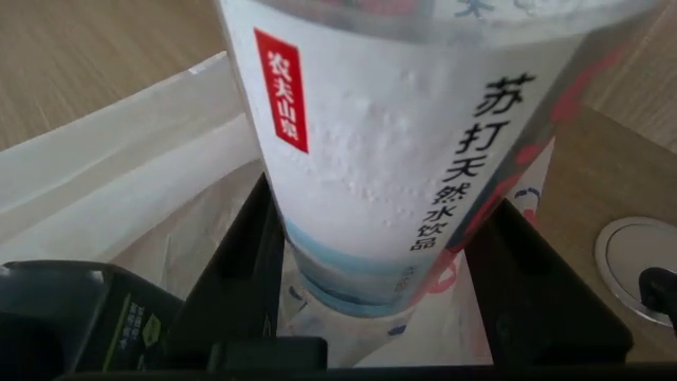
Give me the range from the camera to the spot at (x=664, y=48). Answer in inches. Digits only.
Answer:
8.0
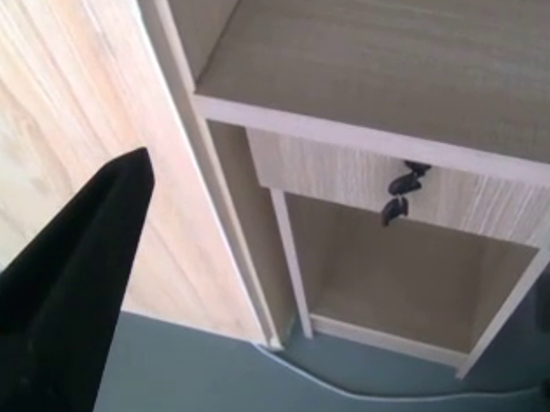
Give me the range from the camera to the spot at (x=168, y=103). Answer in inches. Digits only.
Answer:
17.3
